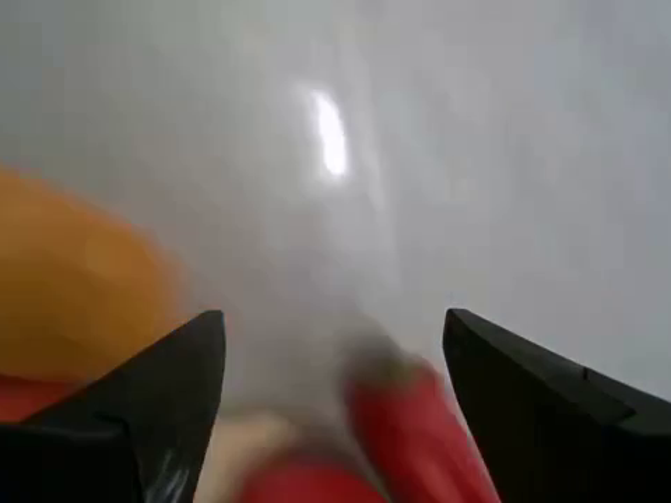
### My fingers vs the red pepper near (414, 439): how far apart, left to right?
right: 3.6 cm

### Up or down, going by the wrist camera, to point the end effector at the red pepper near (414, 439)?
down

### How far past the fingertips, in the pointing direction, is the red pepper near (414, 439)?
4.4 cm

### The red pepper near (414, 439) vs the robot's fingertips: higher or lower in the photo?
lower

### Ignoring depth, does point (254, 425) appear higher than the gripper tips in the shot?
no

